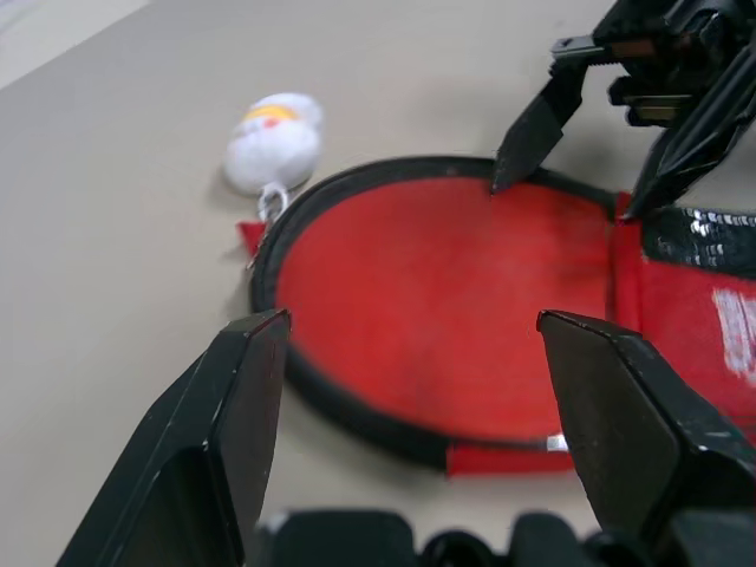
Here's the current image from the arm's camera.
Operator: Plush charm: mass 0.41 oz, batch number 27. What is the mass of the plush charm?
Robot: 0.41 oz
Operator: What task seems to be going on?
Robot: A robot seems to be handling a pouch or bag on a table using two grippers.
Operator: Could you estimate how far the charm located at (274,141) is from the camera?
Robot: 0.251 m.
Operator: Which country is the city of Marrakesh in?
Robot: Morocco
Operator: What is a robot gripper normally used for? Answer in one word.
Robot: Grasping
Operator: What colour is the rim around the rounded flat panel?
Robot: Black
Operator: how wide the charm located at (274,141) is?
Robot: 0.052 m.
